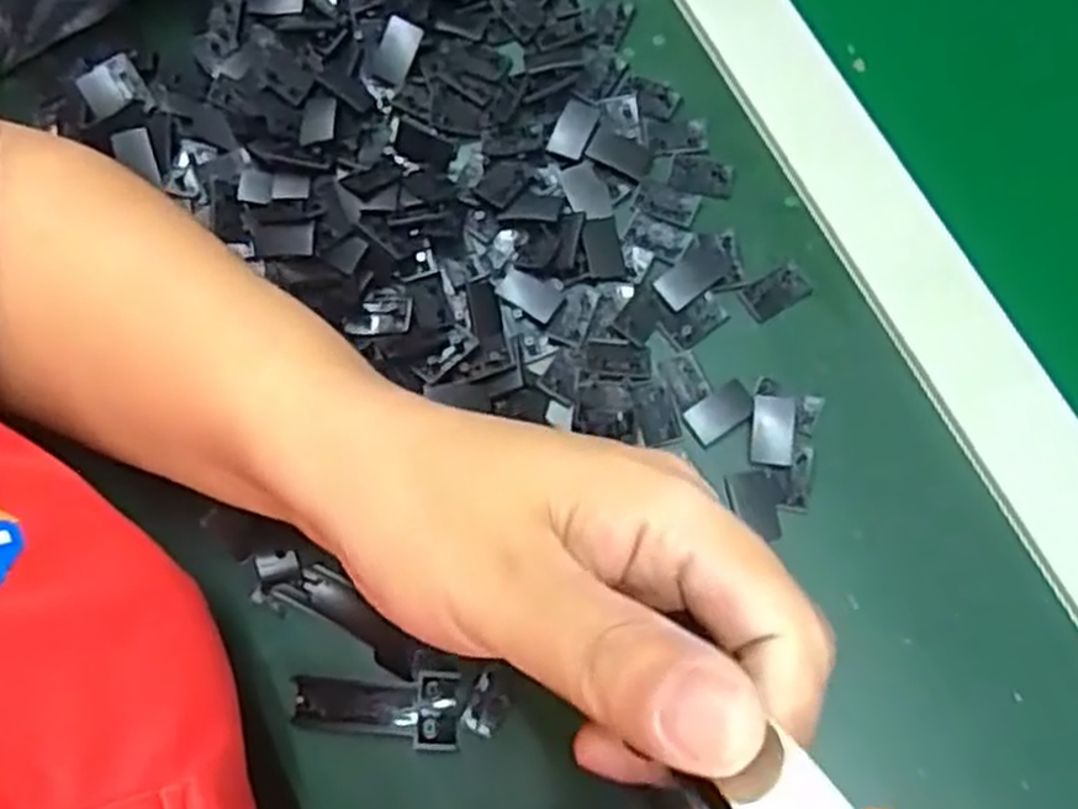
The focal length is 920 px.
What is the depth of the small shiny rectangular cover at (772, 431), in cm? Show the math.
Opposite edges: (774, 395), (771, 466)
Real span ≈ 2.7 cm
Apparent span = √((774 - 771)² + (466 - 395)²) = 71 px
Depth = focal length · real span / apparent span = 920 · 2.7 / 71 = 35.0 cm
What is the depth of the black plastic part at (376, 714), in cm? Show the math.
Opposite edges: (293, 712), (461, 712)
Real span ≈ 6.0 cm
Apparent span = 461 - 293 = 168 px
Depth = focal length · real span / apparent span = 920 · 6.0 / 168 = 32.9 cm
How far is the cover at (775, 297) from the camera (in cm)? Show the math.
Opposite edges: (746, 308), (803, 276)
Real span ≈ 2.6 cm
Apparent span = √((803 - 746)² + (308 - 276)²) = 65 px
Depth = focal length · real span / apparent span = 920 · 2.6 / 65 = 36.8 cm
